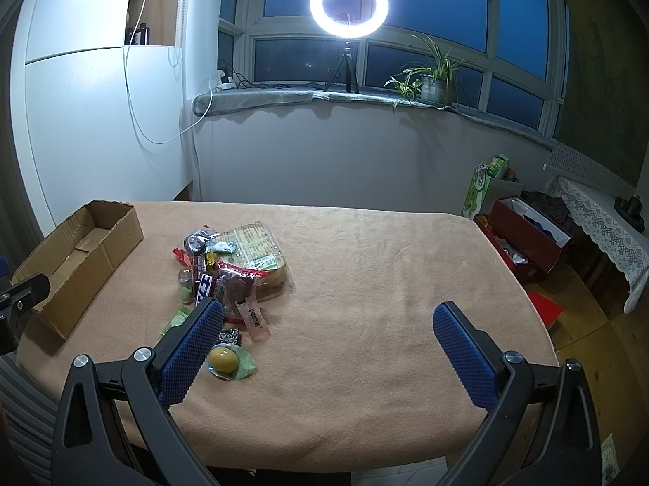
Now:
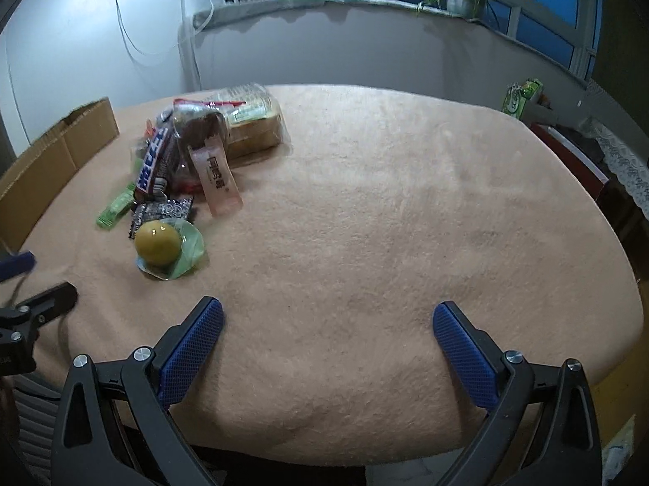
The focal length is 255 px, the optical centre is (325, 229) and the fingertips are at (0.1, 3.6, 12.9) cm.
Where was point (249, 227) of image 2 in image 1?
[277, 350]
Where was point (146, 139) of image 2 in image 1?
[186, 269]
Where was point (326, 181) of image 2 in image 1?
[319, 317]
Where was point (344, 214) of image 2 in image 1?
[330, 341]
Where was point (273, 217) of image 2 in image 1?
[290, 344]
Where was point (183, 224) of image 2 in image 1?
[237, 348]
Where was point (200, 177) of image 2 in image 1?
[243, 319]
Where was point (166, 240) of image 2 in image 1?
[229, 359]
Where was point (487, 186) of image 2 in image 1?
[427, 307]
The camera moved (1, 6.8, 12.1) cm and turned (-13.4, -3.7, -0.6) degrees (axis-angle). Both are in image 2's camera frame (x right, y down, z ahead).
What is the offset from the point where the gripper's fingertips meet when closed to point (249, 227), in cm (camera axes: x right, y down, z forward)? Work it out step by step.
Same point in image 1: (277, 350)
Lens distortion: too large to triangulate
Estimated depth ≈ 14.6 cm
Right of the camera = (x − centre x) × depth / focal length = (249 − 325) × 14.6 / 255 = -4.4 cm
Down from the camera = (y − centre y) × depth / focal length = (227 − 229) × 14.6 / 255 = -0.1 cm
Offset = (right, down, depth) − fingertips = (-4.4, -0.1, 14.6) − (0.1, 3.6, 12.9) = (-4.5, -3.7, 1.7) cm
Between the fingers? no
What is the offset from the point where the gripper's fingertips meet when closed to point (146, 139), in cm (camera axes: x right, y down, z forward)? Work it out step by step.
Same point in image 1: (186, 269)
Lens distortion: too large to triangulate
Estimated depth ≈ 18.0 cm
Right of the camera ≈ -16.4 cm
Down from the camera ≈ -8.2 cm
Offset = (right, down, depth) − fingertips = (-16.4, -8.2, 18.0) − (0.1, 3.6, 12.9) = (-16.5, -11.8, 5.1) cm
Between the fingers? no
